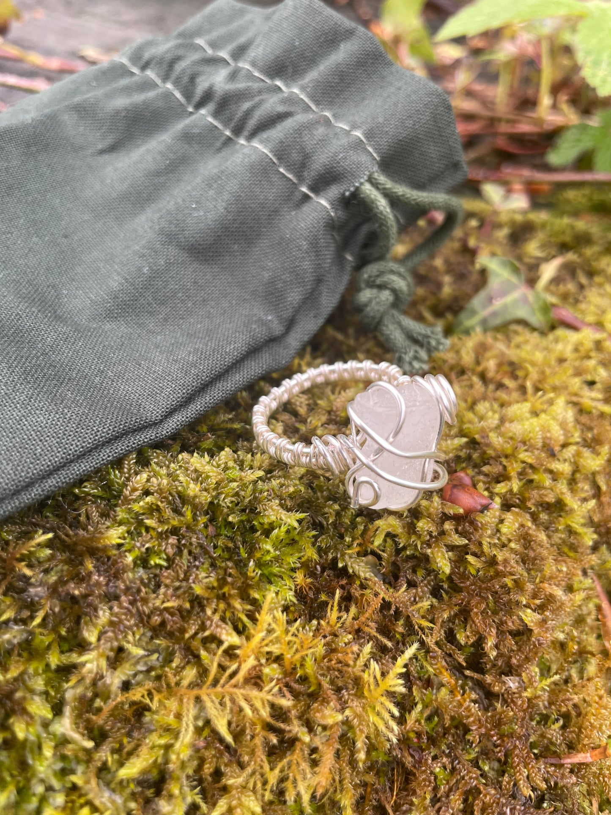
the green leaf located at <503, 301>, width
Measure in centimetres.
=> 1.6 cm.
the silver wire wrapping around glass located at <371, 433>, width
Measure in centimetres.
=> 2.0 cm.
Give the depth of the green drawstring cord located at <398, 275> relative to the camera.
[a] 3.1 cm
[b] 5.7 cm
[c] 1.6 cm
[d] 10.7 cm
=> d
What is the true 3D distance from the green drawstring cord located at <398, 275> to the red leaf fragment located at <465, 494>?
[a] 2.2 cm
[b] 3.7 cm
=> b
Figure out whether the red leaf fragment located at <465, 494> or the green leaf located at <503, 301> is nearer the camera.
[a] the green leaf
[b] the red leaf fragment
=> b
